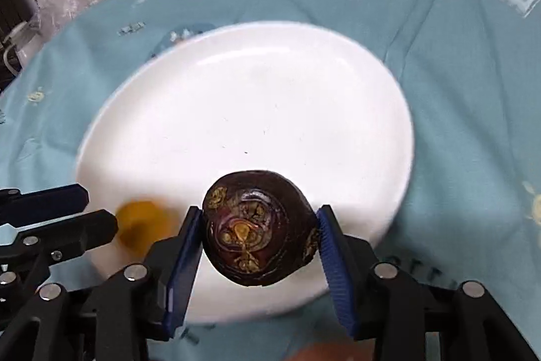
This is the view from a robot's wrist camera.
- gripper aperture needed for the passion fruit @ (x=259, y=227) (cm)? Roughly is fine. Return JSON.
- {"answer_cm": 4}
